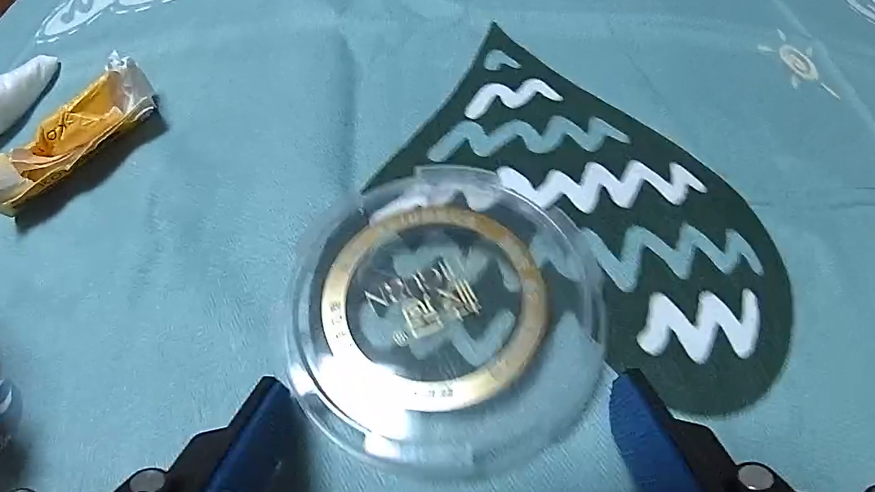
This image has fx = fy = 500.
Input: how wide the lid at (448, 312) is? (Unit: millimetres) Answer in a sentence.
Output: The physical width of the lid at (448, 312) comes out to 88mm.
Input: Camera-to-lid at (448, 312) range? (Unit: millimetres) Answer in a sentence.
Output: The picture puts the lid at (448, 312) at a depth of 136mm.
